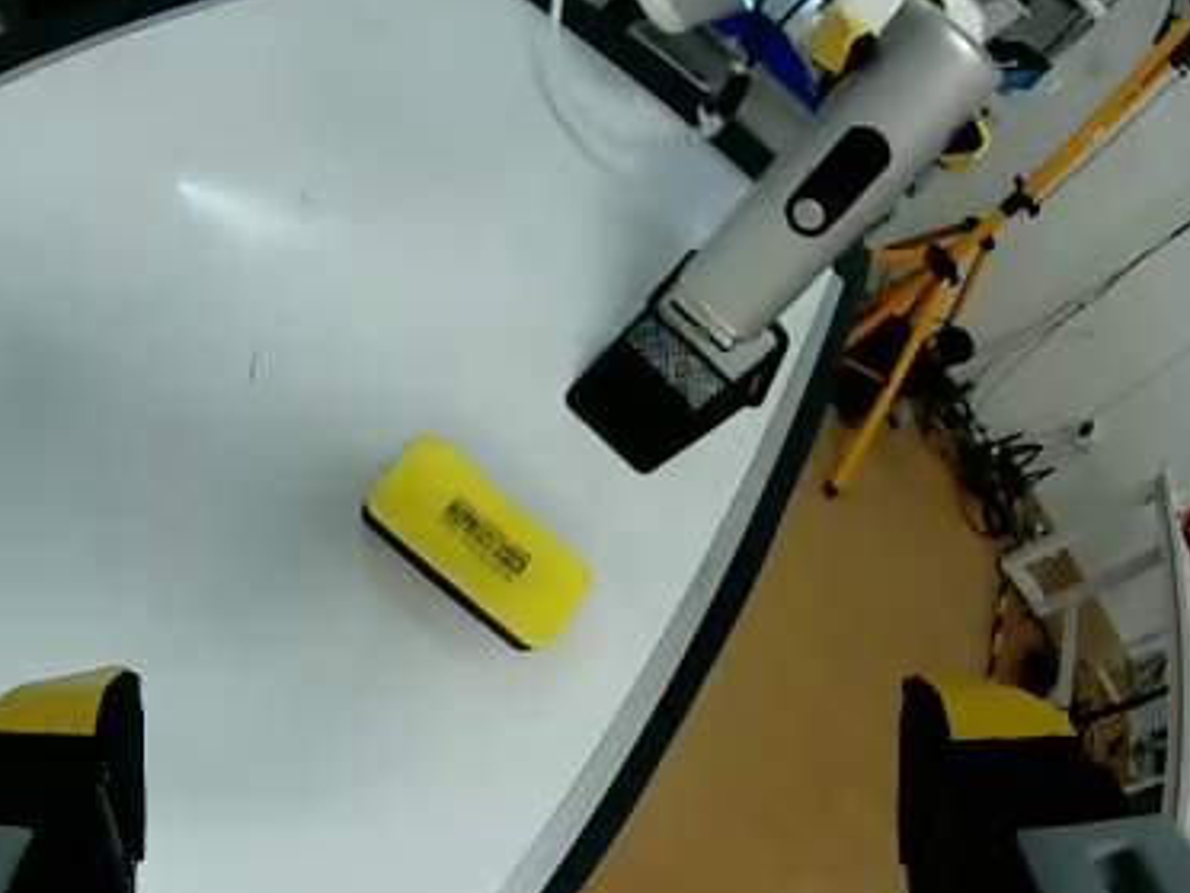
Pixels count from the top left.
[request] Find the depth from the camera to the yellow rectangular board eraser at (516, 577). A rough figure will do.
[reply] about 31 centimetres
